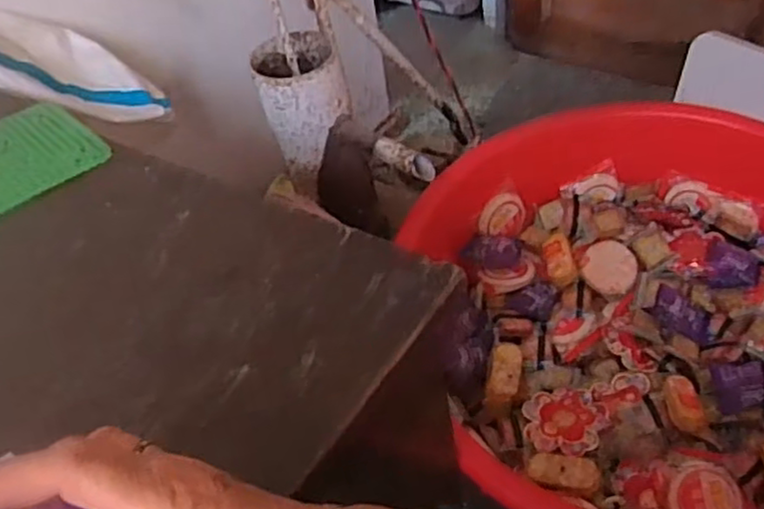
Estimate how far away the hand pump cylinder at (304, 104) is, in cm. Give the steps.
Endpoints: (263, 42), (314, 196)
Actual size ≈ 20.8 cm
Size in the image = sqrt((314 - 263)^2 + (196 - 42)^2) = 162 px
Focal length ≈ 700 px
Depth = focal length * actual size / size in the image = 700 * 20.8 / 162 = 89.9 cm
